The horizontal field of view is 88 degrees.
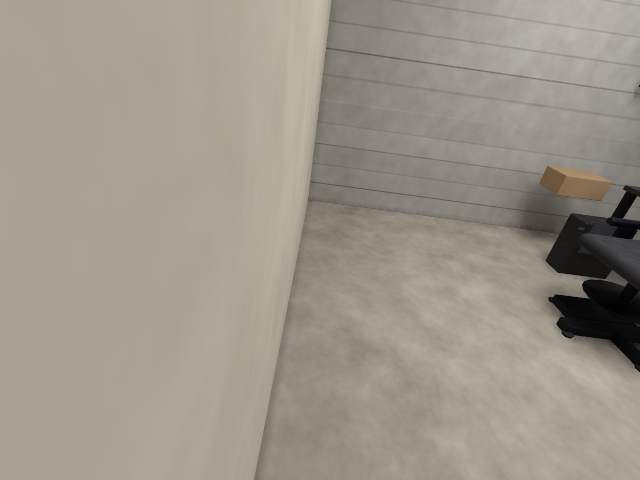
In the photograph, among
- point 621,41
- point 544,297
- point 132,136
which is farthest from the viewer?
point 621,41

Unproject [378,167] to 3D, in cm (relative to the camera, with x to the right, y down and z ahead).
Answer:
(58.3, -72.3, 332.9)

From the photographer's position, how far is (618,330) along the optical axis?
2.127 meters

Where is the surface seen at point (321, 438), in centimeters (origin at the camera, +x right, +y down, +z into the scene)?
(0.6, 80.9, 136.2)

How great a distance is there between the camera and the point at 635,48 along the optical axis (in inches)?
108.57

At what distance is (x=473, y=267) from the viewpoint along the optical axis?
2731 millimetres

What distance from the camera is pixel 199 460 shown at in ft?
1.237

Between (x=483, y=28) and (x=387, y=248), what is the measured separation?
1.963 metres

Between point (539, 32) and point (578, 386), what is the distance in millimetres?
2688

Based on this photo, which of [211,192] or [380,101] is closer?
[211,192]

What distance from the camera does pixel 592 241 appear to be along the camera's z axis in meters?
2.086

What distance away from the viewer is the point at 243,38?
0.331m

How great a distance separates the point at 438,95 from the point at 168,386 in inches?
129.68

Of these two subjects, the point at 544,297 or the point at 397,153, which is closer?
the point at 544,297

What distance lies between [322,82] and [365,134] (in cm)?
60.8

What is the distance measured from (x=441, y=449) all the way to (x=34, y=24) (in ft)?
5.557

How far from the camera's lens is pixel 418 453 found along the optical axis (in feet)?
4.457

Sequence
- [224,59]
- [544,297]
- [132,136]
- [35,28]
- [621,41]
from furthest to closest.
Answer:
1. [621,41]
2. [544,297]
3. [224,59]
4. [132,136]
5. [35,28]

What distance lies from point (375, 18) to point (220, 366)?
309.4 centimetres

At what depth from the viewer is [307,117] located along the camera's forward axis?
1.543 meters

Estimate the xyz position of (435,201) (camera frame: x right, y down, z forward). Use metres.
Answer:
(1.203, -0.401, 3.477)

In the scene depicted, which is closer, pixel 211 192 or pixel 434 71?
pixel 211 192

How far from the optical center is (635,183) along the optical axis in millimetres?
3299
